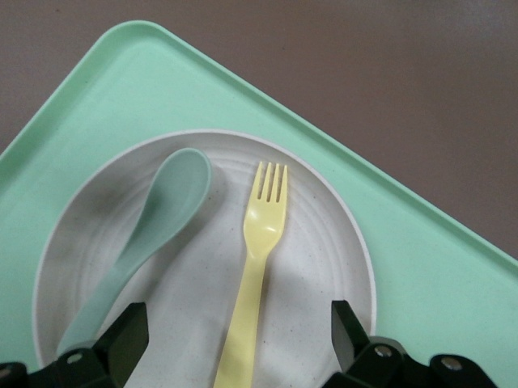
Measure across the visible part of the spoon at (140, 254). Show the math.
True size ≈ 13.1 cm
Endpoints: (91, 341), (200, 151)
Size in the image = √((200 - 91)² + (341 - 151)²) = 219 px
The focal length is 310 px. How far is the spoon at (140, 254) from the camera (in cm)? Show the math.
Distance = focal length × true size / size in the image = 310 × 13.1 / 219 = 18.5 cm
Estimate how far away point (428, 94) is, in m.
0.220
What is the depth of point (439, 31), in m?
0.228
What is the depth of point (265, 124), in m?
0.221
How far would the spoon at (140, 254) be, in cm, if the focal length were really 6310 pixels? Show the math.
Distance = focal length × true size / size in the image = 6310 × 13.1 / 219 = 377.4 cm
